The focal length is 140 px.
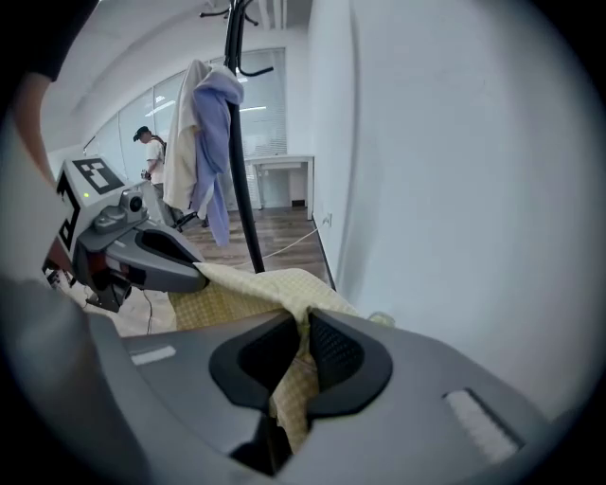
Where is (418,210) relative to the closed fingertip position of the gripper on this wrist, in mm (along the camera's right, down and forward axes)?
(209, -104, 109)

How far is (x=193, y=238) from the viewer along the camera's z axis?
4.496 feet

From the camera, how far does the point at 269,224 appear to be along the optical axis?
5.270 ft

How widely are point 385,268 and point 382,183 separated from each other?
0.697 feet

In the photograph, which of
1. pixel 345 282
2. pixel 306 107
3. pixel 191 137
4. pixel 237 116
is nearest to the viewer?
pixel 191 137

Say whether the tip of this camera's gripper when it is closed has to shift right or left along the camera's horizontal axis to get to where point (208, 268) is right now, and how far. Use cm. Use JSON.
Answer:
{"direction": "left", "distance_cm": 8.9}

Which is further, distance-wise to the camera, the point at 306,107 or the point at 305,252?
the point at 306,107

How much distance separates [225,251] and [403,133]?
1.371 meters

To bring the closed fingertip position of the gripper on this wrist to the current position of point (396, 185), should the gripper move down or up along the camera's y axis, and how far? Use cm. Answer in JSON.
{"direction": "up", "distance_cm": 16.9}

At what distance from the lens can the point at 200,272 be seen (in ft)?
0.402

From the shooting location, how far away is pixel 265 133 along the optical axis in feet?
5.489

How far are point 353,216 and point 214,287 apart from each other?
49.5 cm

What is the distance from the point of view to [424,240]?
204mm

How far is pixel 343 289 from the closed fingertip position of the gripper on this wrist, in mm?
627

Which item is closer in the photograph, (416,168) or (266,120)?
(416,168)

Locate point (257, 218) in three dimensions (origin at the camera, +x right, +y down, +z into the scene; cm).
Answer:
(-62.8, -26.6, 177.7)

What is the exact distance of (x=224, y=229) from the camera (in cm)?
42.4

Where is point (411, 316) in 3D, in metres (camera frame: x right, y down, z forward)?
(0.209, 0.155, 0.224)

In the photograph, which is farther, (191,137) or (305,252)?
(305,252)

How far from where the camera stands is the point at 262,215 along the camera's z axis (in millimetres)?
1839

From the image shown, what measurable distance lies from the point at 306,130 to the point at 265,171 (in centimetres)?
79.0

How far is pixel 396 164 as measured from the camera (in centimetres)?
25.5

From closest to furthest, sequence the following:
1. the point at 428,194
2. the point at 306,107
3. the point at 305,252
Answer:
1. the point at 428,194
2. the point at 305,252
3. the point at 306,107

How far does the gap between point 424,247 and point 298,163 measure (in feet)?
4.869

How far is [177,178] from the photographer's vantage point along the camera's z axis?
0.267 m

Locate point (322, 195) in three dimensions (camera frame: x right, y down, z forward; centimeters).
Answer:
(13.0, -33.8, 108.2)

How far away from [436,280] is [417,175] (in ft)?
0.600
